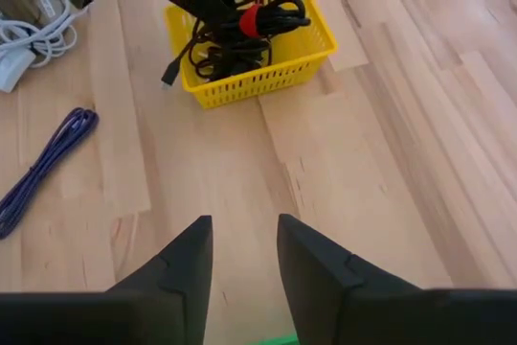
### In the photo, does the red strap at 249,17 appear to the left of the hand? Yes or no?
No

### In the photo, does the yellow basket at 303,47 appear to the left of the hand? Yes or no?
No

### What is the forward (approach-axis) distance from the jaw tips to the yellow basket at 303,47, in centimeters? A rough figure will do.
27

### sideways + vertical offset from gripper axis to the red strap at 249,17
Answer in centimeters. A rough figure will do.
2 right, 9 up

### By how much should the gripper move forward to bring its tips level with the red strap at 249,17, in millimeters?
226

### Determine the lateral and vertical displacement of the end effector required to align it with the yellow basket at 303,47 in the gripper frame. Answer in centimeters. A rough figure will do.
8 right, 7 up

